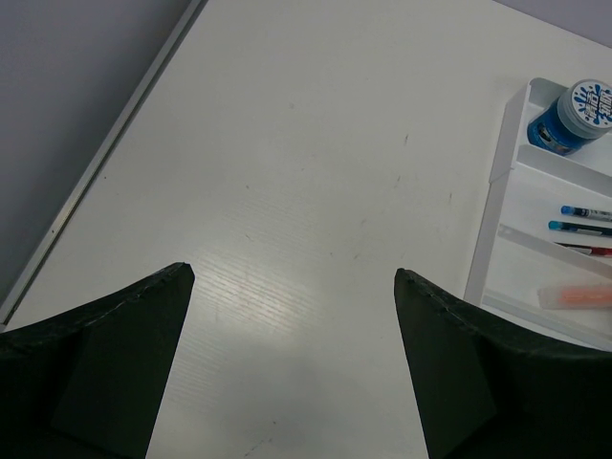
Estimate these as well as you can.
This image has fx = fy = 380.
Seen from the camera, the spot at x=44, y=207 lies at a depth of 387 mm.
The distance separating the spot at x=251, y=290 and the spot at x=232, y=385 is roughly 92 mm.
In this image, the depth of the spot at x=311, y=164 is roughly 426 mm.
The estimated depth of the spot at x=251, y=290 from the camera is 382 mm.
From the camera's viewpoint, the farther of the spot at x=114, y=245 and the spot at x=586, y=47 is the spot at x=586, y=47.
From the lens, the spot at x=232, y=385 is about 356 mm away.
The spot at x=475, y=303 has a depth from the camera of 376 mm.
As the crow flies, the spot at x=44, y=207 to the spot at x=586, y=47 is 713 mm.
